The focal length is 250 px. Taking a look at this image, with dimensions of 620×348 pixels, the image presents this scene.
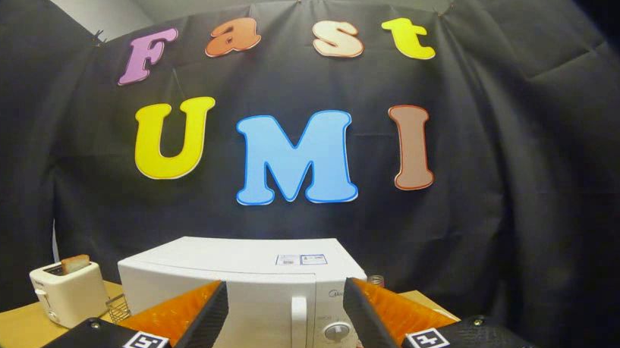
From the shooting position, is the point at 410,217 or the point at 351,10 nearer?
the point at 410,217

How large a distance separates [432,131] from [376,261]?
0.496 m

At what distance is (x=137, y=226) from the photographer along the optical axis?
670mm

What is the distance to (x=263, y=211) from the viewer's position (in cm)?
70.2

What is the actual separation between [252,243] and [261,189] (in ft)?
0.784

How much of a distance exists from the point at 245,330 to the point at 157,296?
5.80 inches

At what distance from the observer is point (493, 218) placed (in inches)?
25.57

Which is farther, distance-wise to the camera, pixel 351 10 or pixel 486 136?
pixel 351 10

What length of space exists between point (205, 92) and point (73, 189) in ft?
2.292

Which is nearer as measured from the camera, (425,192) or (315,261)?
(315,261)

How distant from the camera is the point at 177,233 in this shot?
68.2 centimetres

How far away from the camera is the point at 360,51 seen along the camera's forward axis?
0.782 metres

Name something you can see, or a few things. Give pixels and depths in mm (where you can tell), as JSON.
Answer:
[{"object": "vertical white handle", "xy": [298, 320], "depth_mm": 274}, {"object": "white microwave", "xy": [242, 305], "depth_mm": 287}, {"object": "small jar", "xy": [376, 280]}, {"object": "round knob", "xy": [337, 332], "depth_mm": 292}, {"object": "white toaster", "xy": [68, 293]}]

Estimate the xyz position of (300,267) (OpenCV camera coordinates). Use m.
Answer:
(-0.011, 0.160, 0.347)

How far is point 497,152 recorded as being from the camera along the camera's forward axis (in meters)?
0.683

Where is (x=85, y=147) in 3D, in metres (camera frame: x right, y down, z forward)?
(-0.876, -0.138, 0.676)

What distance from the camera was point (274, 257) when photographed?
1.308 ft

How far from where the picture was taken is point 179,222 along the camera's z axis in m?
0.689
